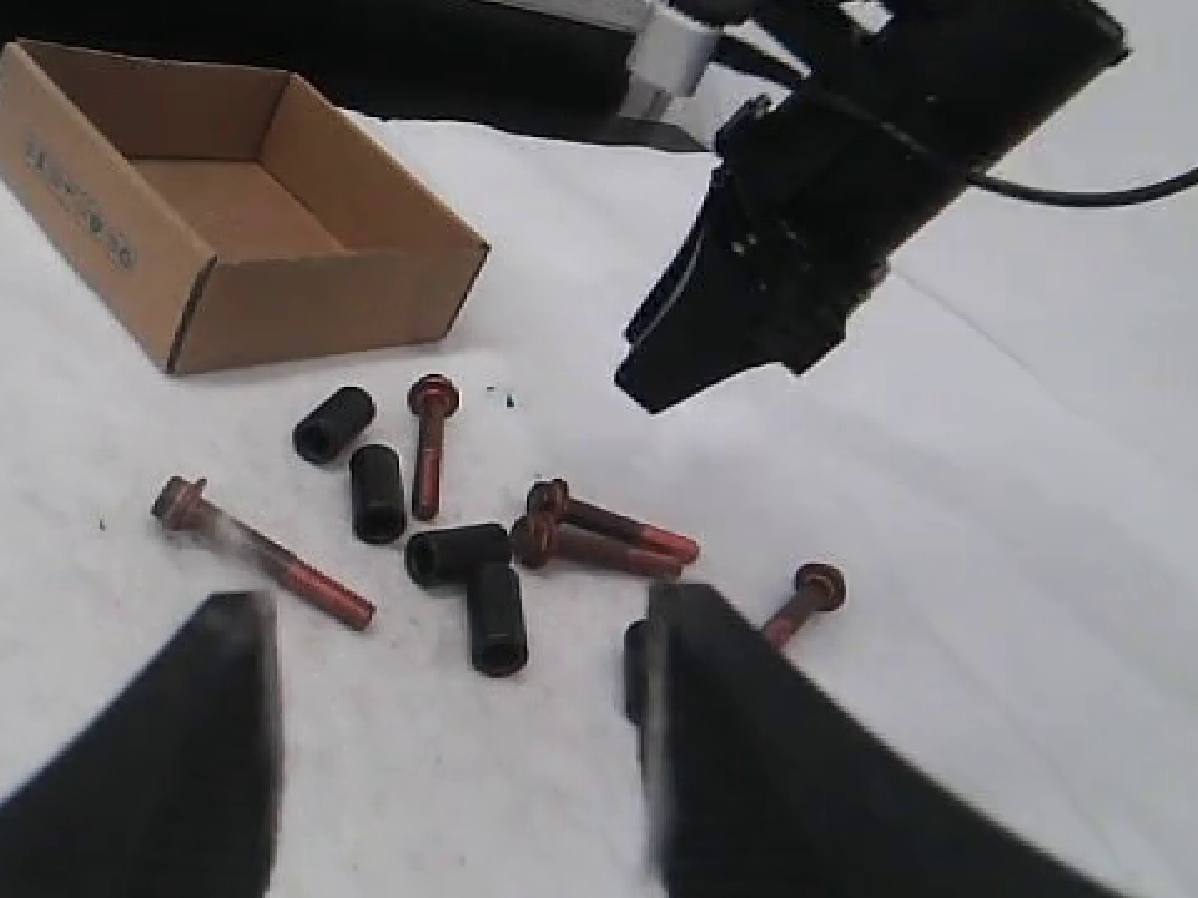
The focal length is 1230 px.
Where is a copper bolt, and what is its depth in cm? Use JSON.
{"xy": [183, 510], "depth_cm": 36.9}
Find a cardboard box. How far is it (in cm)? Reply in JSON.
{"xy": [243, 228], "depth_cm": 55.0}
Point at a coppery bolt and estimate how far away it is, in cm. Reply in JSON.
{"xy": [822, 584], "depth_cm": 48.0}
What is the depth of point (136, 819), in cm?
7.8
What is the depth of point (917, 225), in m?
0.398
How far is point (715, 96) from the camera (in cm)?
98.1
